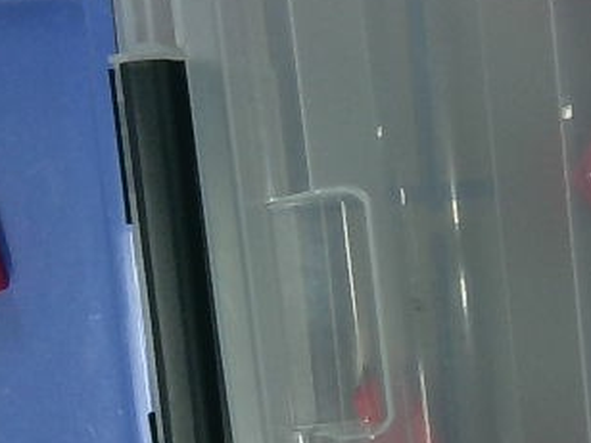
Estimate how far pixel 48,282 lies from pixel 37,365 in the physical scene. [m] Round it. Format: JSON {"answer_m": 0.04}
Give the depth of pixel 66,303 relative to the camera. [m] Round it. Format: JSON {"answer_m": 0.48}
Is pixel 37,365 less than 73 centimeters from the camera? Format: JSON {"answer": true}
